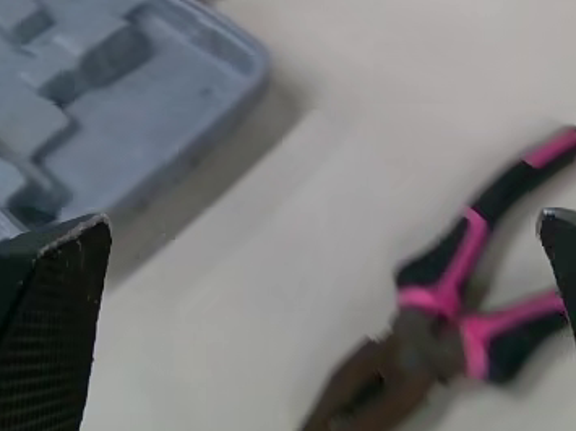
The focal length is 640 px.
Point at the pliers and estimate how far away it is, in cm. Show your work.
Pixel: (440, 342)
Opposite edges: (410, 259), (516, 371)
Size in the image = √((516 − 410)² + (371 − 259)²) = 154 px
Actual size ≈ 4.7 cm
Depth = focal length × actual size ÷ size in the image = 640 × 4.7 ÷ 154 = 19.5 cm
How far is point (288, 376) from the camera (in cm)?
20.7
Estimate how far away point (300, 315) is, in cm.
21.7
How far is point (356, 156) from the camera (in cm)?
24.9
